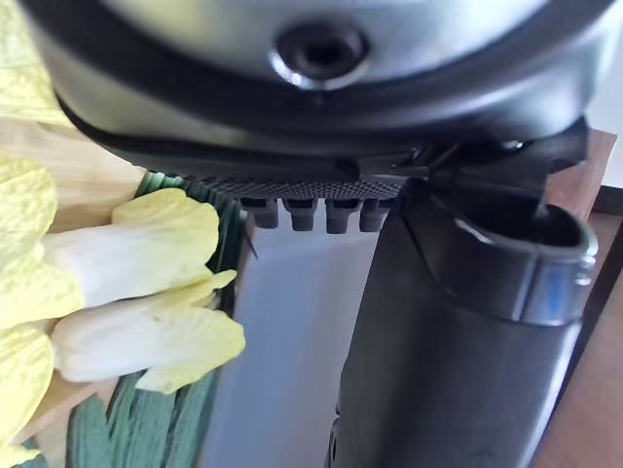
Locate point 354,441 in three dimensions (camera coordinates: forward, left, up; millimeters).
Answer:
(68, -7, -44)

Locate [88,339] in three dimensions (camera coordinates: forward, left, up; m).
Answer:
(0.267, 0.218, -0.079)

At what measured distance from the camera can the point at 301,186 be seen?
0.08 metres

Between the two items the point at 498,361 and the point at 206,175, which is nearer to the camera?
the point at 498,361

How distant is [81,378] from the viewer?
0.897 ft

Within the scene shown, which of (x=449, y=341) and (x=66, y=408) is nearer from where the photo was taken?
(x=449, y=341)

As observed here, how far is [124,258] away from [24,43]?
7.01 inches

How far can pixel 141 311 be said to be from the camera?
29.9cm

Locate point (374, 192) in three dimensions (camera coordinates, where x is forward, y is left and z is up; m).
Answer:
(0.085, -0.015, 0.018)

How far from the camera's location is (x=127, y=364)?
0.952 ft

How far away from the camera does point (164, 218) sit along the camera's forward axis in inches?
12.19

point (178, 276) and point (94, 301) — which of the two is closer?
point (94, 301)

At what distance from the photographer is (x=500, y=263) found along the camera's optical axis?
4.3 centimetres

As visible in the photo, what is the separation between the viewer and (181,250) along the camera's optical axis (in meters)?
0.31

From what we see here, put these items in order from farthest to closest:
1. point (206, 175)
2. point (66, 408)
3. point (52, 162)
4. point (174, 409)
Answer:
point (174, 409) > point (66, 408) > point (52, 162) > point (206, 175)

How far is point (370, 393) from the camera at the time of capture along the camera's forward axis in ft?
0.20

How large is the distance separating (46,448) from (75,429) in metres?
0.03

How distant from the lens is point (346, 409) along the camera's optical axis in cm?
7.4

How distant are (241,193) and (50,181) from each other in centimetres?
15.2

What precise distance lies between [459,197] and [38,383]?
28.0 cm

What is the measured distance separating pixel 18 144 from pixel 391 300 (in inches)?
11.28

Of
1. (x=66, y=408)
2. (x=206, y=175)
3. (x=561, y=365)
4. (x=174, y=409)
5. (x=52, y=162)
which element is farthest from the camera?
(x=174, y=409)

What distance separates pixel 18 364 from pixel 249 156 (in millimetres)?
246
